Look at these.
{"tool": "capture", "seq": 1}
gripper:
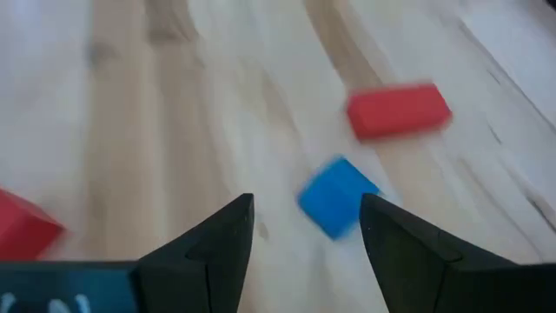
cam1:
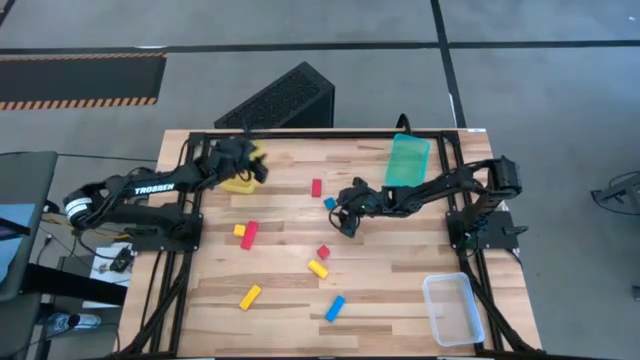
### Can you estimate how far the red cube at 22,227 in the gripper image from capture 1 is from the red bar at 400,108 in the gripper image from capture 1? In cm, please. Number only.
20.4

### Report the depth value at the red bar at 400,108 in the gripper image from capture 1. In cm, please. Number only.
17.4

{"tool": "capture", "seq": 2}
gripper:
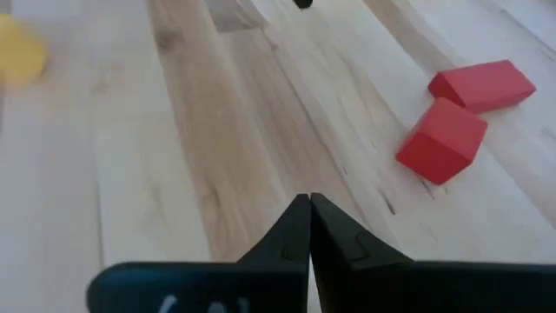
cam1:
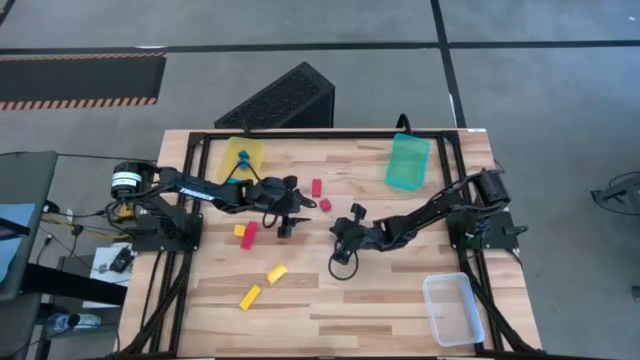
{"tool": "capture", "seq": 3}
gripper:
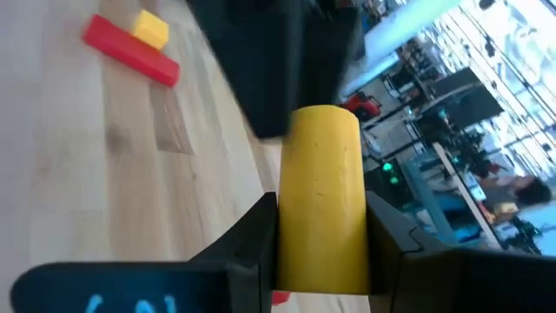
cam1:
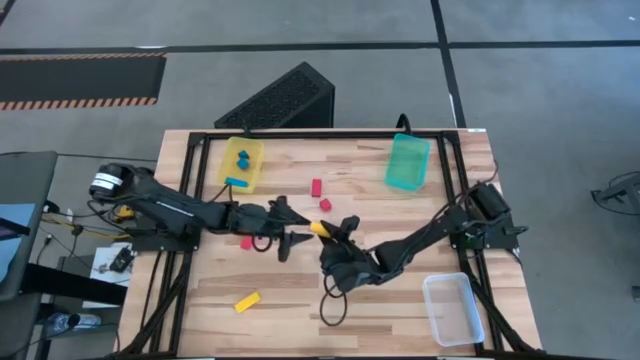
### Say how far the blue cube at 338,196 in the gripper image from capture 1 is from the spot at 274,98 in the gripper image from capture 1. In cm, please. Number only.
8.3

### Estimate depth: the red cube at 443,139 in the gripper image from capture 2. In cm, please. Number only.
13.9

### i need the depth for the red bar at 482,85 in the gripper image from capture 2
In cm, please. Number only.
18.0

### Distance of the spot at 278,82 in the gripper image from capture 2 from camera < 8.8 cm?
no

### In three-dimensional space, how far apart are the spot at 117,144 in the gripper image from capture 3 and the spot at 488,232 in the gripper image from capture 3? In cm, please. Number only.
297.1

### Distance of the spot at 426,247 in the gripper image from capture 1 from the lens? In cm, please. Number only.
6.6

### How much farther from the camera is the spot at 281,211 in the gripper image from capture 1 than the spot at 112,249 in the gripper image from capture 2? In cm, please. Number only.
2.8

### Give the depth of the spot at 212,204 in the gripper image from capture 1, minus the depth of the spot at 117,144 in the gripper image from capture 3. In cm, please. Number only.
-7.5

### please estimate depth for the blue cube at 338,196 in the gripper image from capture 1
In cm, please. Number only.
14.6

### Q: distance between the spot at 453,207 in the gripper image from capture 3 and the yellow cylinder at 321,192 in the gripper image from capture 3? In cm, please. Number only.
304.4

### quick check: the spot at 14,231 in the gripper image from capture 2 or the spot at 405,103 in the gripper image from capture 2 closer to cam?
spot at 14,231 in the gripper image from capture 2

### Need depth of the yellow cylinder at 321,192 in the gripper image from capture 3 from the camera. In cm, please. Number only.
8.5

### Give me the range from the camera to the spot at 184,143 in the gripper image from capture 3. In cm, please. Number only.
28.8

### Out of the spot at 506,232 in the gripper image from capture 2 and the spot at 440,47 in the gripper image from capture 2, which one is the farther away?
spot at 440,47 in the gripper image from capture 2

